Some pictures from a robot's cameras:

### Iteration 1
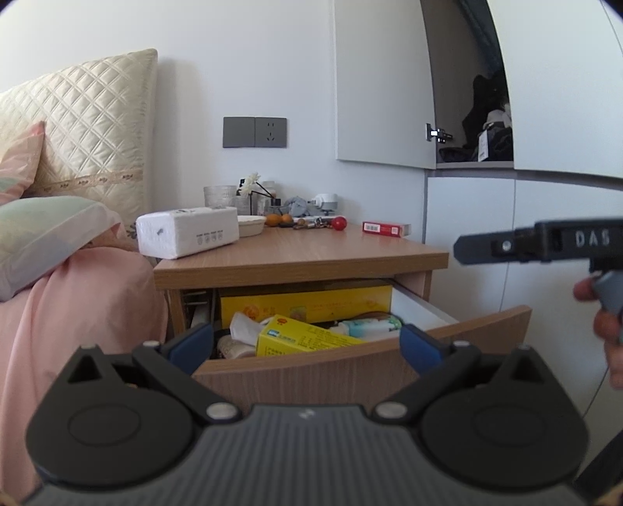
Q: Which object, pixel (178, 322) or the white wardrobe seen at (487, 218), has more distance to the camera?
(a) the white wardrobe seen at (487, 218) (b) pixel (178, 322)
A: (a) the white wardrobe seen at (487, 218)

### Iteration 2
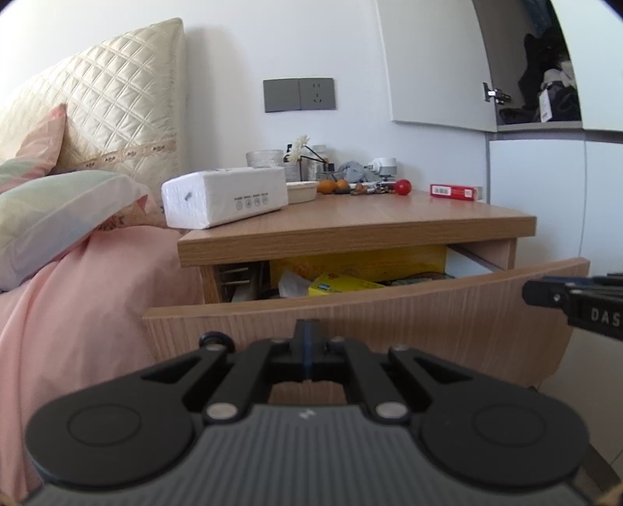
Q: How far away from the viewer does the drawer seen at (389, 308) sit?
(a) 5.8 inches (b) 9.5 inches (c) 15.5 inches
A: (a) 5.8 inches
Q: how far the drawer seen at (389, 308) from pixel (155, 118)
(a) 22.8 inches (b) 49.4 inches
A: (a) 22.8 inches

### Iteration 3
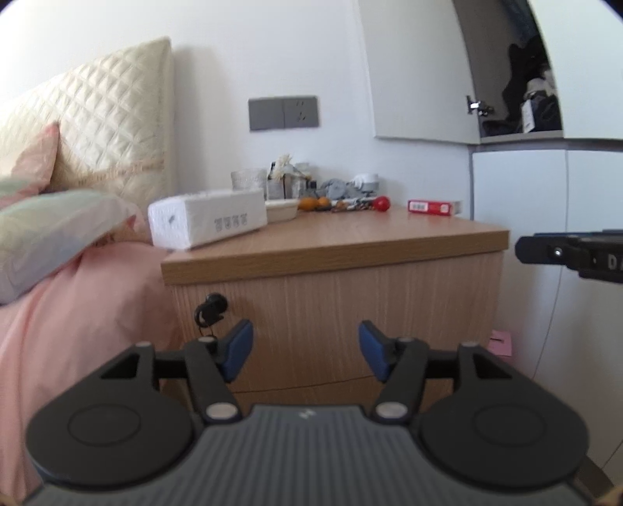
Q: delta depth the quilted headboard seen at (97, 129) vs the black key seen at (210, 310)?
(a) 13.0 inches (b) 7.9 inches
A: (b) 7.9 inches

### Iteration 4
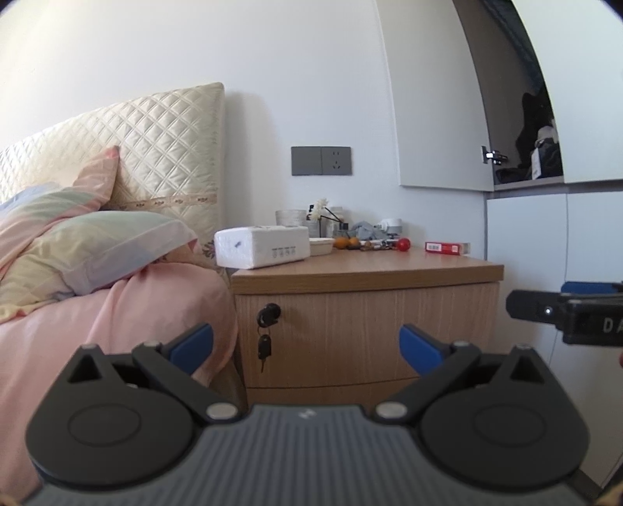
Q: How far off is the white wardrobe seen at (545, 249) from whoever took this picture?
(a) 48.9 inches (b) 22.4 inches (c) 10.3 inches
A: (b) 22.4 inches
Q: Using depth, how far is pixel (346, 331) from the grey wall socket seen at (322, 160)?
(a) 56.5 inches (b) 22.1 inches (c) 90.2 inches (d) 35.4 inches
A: (b) 22.1 inches
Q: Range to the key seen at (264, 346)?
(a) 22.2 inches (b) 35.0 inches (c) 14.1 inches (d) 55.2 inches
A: (c) 14.1 inches
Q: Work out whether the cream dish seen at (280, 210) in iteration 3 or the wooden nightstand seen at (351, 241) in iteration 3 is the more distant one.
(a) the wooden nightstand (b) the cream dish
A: (b) the cream dish
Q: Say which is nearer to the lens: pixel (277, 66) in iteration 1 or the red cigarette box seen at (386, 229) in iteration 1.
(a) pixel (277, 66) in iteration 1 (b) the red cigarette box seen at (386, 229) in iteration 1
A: (b) the red cigarette box seen at (386, 229) in iteration 1
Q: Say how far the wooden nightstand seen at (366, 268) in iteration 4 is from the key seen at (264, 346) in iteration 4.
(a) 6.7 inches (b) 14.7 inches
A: (a) 6.7 inches
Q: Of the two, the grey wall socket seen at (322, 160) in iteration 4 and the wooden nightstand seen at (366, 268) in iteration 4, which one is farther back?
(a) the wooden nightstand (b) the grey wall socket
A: (b) the grey wall socket
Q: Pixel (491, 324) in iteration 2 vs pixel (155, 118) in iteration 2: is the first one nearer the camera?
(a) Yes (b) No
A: (a) Yes
